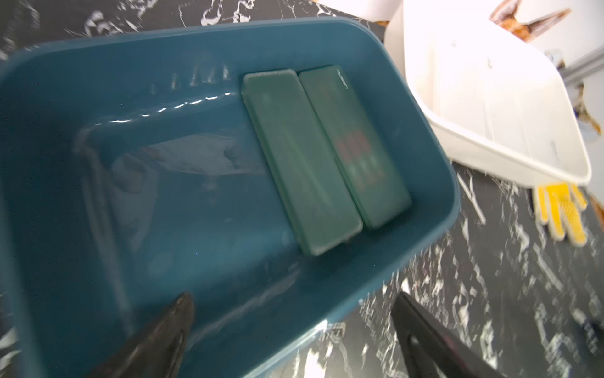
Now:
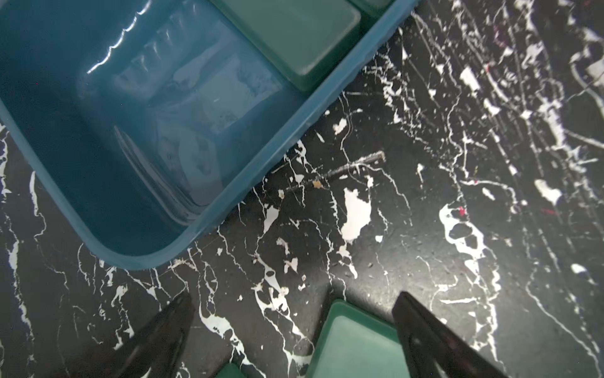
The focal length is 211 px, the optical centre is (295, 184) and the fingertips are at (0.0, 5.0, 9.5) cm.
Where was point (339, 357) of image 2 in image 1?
out of view
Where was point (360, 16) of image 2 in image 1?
[362, 226]
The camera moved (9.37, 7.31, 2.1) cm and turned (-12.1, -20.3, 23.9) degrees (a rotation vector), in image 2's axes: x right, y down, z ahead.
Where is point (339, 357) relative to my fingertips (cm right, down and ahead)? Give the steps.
Match in image 1: out of view, so can't triangulate
Depth by eye ≈ 14.8 cm
Right of the camera ≈ 3.1 cm
Down from the camera ≈ 11.4 cm
From the fingertips = (right, down, depth) − fingertips = (3.1, 11.4, 14.8) − (0.0, 5.0, 9.5) = (3.1, 6.4, 5.3) cm
If I closed now, would that point be between the fingertips? no
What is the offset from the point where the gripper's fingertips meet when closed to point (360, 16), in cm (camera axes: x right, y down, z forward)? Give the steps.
Match in image 1: (362, 226)
Lens distortion: small, but non-square pixels can throw off triangulation
Depth by eye ≈ 16.2 cm
Right of the camera ≈ 5.0 cm
Down from the camera ≈ -12.0 cm
From the fingertips = (right, down, depth) − fingertips = (5.0, -12.0, 16.2) − (0.0, 5.0, 9.5) = (5.0, -17.0, 6.7) cm
If I closed now, would that point be between the fingertips? no
